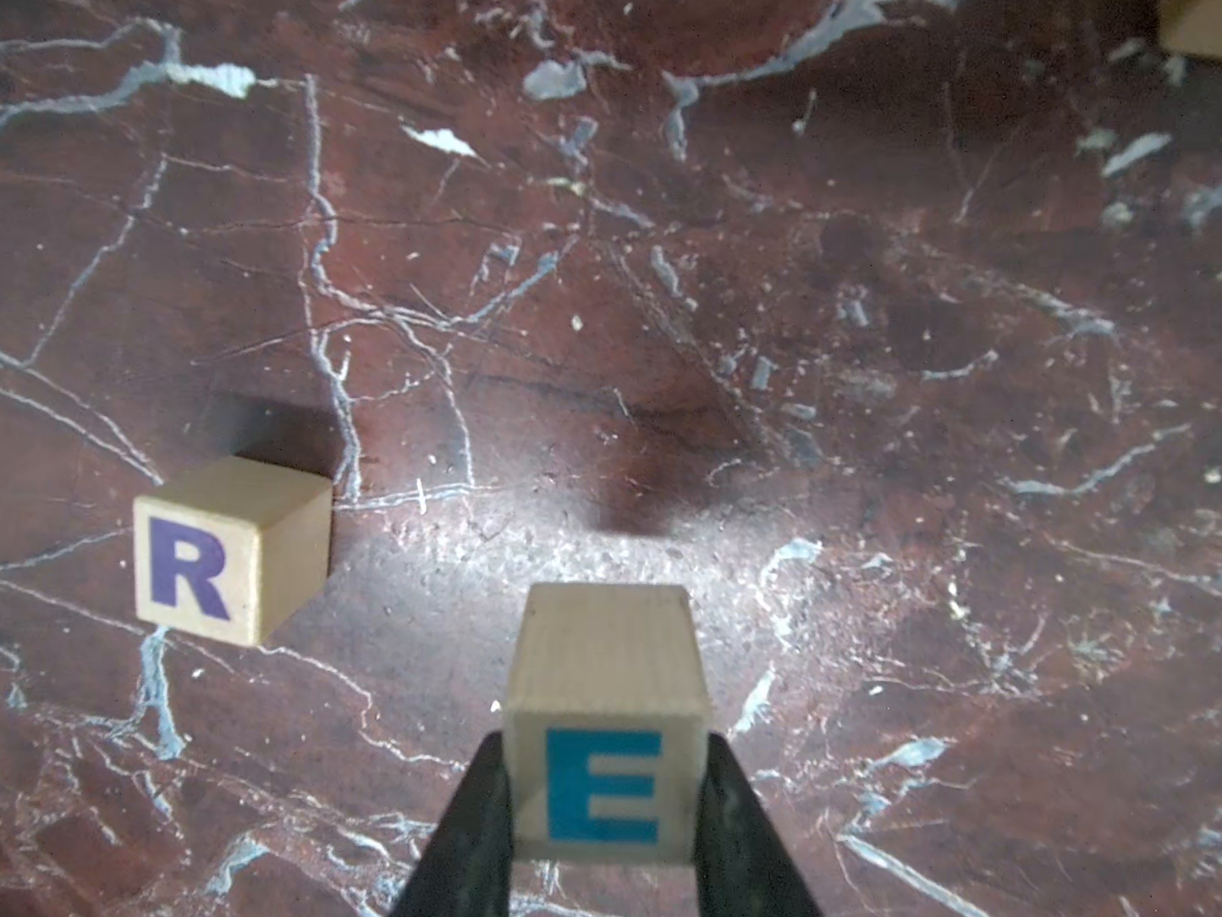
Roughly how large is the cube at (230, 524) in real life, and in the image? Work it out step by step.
True size: about 4.2 cm
Endpoints: (222, 640), (236, 457)
Size in the image = sqrt((236 - 222)^2 + (640 - 457)^2) = 184 px
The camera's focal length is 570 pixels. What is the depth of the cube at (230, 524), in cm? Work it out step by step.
Distance = focal length * true size / size in the image = 570 * 4.2 / 184 = 13.0 cm
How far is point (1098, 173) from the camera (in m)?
0.116
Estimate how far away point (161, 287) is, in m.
0.142
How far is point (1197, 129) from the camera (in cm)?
11.2
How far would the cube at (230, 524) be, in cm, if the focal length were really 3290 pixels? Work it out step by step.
Distance = focal length * true size / size in the image = 3290 * 4.2 / 184 = 75.1 cm
